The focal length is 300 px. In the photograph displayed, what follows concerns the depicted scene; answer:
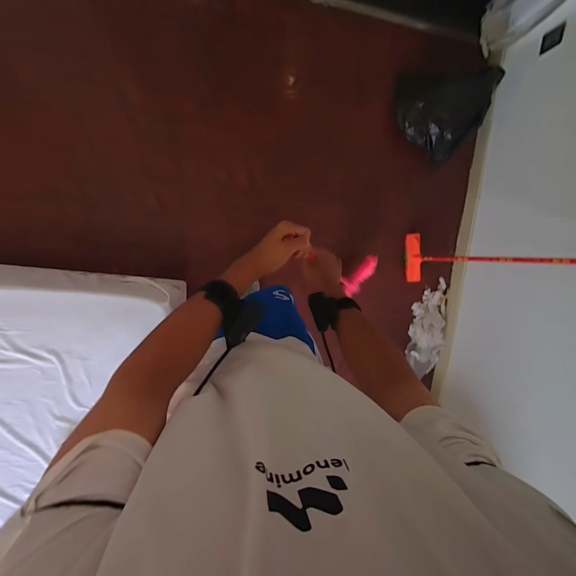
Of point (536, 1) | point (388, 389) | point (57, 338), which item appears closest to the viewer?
point (388, 389)

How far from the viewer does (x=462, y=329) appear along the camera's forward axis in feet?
5.008

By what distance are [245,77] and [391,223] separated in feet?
3.134

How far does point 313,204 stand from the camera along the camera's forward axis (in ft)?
4.735

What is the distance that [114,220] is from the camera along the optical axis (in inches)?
55.09

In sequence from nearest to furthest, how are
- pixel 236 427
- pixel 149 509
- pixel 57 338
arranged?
pixel 149 509, pixel 236 427, pixel 57 338

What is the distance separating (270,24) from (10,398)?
1.726 meters

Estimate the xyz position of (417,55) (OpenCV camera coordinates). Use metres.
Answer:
(0.543, -0.969, 1.252)

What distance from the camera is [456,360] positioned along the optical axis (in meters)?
1.590

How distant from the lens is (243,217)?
1435 mm

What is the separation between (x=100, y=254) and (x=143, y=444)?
53.64 inches

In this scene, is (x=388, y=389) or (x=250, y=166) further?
(x=250, y=166)

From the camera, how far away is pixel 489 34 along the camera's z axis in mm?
1441

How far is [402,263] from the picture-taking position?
5.104 feet

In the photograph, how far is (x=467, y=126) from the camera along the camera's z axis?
4.440 ft

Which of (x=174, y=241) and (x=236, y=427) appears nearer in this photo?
(x=236, y=427)

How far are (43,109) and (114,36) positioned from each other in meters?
0.467

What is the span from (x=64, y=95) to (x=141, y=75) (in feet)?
1.204

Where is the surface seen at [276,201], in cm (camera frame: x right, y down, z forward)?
(-5.6, -41.7, 144.9)

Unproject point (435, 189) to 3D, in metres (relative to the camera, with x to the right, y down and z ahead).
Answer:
(0.740, -0.495, 1.504)

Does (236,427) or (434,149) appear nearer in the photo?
(236,427)

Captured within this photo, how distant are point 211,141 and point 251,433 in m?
1.412

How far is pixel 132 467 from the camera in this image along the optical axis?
23.8 centimetres
